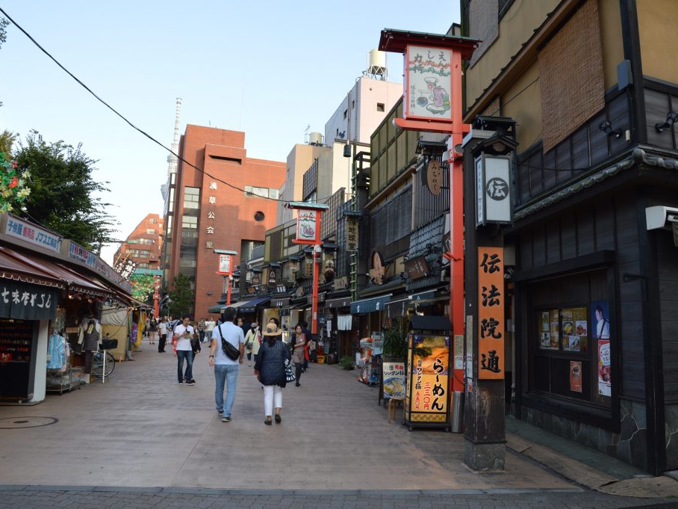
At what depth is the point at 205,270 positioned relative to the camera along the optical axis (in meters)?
71.8

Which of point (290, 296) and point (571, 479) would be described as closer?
point (571, 479)

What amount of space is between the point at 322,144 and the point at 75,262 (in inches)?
1584

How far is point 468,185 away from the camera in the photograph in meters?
7.65

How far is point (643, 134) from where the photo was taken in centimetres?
714

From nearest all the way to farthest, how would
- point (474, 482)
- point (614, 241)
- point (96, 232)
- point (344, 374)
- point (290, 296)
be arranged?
point (474, 482)
point (614, 241)
point (344, 374)
point (96, 232)
point (290, 296)

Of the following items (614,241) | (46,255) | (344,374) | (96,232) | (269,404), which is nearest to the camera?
(614,241)

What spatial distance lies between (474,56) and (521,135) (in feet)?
11.8

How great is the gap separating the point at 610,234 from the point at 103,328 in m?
19.8

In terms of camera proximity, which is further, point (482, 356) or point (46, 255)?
point (46, 255)

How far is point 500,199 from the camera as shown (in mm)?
7219

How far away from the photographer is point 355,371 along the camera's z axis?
20692 mm

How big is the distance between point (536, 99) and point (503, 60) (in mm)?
1833

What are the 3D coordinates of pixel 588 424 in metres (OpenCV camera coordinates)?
(3.89, 2.66, 7.97)

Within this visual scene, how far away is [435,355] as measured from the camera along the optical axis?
954cm

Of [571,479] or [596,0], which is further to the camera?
[596,0]

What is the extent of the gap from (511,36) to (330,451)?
9286mm

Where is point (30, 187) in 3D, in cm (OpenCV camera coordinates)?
(-1276, -279, 2187)

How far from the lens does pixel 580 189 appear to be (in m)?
7.77

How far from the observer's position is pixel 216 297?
72.0 m

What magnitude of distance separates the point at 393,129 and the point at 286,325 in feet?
63.2

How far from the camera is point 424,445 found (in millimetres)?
8282

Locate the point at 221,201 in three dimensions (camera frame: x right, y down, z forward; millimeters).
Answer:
(-16815, -7596, 74738)
